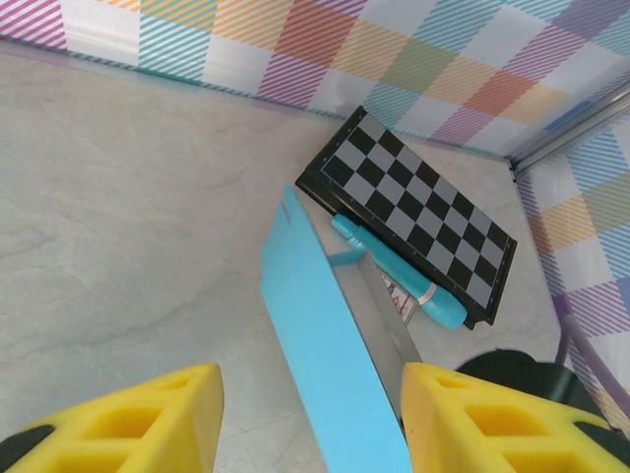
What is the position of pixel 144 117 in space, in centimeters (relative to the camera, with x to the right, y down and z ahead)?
(-22.1, -16.0, 51.4)

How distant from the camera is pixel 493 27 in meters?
0.541

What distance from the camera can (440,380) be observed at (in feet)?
0.261

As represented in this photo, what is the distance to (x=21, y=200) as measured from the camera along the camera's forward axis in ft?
1.361

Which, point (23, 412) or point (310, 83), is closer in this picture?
point (23, 412)

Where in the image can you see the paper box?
[330, 365]

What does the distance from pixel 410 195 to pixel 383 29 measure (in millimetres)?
240

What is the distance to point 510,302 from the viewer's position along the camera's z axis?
2.164 ft

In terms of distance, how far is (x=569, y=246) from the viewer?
29.91 inches

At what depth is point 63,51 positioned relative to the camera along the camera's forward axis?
20.14 inches

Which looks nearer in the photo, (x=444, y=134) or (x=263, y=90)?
(x=263, y=90)

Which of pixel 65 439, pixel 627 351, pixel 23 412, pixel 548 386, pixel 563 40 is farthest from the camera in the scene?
pixel 627 351

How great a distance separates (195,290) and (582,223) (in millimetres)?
729

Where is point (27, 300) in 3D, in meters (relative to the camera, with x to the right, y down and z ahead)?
(-0.283, 0.062, 0.383)

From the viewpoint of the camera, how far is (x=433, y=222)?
23.55 inches

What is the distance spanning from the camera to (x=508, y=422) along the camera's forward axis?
0.235 feet

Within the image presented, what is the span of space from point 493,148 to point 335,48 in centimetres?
44.7

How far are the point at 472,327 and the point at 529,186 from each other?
0.426 m
